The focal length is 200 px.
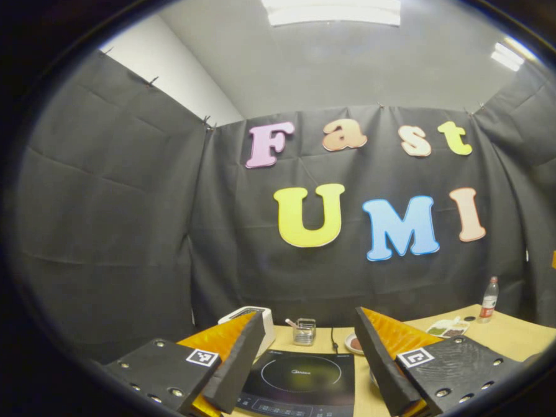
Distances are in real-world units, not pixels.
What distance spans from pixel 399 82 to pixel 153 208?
2890 millimetres

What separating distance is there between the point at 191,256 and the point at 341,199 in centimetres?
92.1

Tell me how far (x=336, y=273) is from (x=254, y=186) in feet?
2.24

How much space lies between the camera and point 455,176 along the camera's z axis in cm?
77.5

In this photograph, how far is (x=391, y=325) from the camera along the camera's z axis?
3.88 inches

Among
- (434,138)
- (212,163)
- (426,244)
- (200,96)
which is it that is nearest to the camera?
(426,244)

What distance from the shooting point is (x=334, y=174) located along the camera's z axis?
0.99 metres

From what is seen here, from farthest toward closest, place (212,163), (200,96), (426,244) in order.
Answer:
1. (200,96)
2. (212,163)
3. (426,244)

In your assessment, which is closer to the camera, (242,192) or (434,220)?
(434,220)

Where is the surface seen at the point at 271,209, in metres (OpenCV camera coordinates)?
(-0.037, 0.007, 1.040)

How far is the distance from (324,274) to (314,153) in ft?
2.44

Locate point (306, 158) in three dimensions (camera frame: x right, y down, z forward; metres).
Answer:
(0.154, -0.317, 1.073)

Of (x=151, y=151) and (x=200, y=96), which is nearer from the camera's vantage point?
(x=151, y=151)

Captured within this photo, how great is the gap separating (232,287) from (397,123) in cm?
146.0

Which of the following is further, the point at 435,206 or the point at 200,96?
the point at 200,96

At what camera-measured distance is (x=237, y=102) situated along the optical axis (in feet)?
8.36

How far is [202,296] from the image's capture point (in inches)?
38.80

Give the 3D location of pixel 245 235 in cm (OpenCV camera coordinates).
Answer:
(-17.8, 16.3, 104.1)

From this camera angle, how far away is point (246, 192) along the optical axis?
1.12 meters

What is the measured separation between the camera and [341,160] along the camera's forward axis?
3.290 ft

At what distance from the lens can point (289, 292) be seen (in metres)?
0.90

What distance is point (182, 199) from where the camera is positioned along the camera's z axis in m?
1.10

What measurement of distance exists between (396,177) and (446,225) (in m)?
0.40
